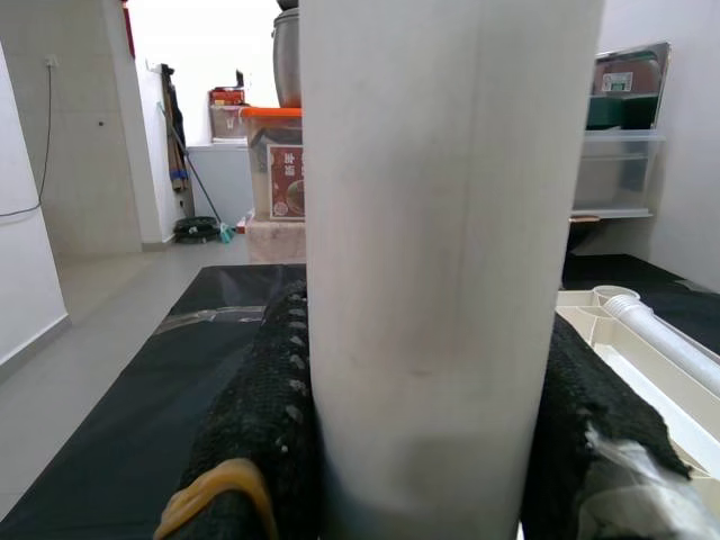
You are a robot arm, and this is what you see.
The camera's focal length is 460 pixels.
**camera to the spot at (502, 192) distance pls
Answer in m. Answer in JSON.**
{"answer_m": 0.057}

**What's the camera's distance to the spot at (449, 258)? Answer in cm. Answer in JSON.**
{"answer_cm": 5.5}

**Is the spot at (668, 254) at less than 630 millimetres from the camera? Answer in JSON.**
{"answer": false}

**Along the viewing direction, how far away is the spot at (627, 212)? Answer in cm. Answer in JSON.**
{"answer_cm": 83.7}

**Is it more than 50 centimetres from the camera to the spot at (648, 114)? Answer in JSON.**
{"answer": true}

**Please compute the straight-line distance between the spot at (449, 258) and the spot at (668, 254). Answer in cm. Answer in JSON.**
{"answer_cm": 93.4}

